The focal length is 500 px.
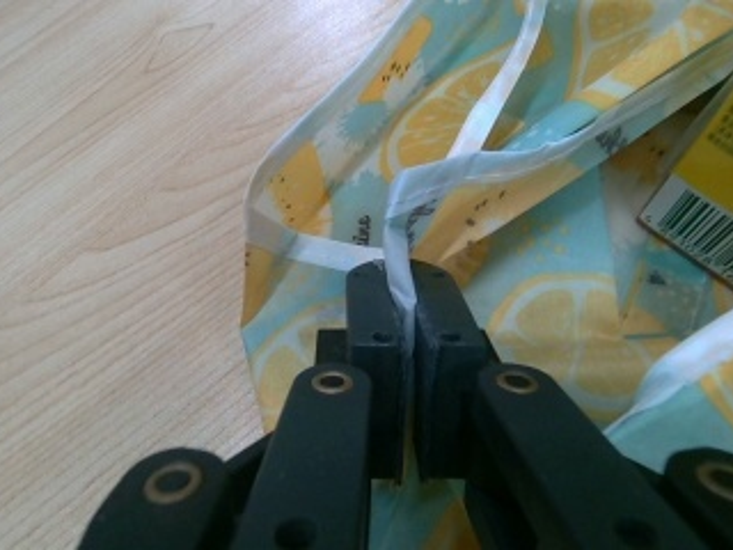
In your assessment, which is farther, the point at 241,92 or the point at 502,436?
the point at 241,92

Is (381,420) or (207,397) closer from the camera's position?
(381,420)

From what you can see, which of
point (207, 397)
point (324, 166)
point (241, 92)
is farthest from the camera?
point (241, 92)

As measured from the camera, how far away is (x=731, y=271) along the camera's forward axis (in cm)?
10.5

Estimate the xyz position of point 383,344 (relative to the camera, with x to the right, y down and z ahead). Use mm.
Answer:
(3, 11, 79)

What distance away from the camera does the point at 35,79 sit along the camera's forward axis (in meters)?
0.185

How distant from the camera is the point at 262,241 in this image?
0.418 feet

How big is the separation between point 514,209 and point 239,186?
0.084 m

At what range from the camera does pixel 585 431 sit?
62mm

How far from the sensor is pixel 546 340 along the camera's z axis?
107mm

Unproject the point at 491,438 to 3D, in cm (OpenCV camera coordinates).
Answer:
(1.7, 2.2, 6.7)

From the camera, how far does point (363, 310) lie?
0.292ft

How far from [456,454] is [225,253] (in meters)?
0.092

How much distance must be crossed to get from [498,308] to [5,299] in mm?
144

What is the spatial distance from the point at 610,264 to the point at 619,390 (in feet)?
0.096

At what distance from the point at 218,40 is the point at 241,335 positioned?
118 millimetres

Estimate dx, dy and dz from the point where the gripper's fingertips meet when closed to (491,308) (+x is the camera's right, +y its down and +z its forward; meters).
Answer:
(0.024, 0.000, 0.003)

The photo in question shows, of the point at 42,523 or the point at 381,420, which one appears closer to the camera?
the point at 381,420

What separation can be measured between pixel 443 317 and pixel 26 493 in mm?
118

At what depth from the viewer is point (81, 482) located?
122 mm

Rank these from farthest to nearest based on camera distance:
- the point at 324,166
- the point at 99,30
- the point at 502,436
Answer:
the point at 99,30 > the point at 324,166 > the point at 502,436

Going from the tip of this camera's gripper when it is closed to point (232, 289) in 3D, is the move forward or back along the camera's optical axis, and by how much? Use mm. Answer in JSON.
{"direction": "forward", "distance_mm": 22}

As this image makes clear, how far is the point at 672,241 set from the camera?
122 millimetres

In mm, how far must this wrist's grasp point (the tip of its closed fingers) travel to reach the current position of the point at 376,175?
46

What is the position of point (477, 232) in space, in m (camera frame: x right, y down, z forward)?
(0.026, -0.010, 0.117)

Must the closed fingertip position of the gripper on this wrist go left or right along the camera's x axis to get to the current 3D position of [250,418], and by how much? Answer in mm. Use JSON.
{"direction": "left", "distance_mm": 33}

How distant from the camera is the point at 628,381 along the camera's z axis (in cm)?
9.9
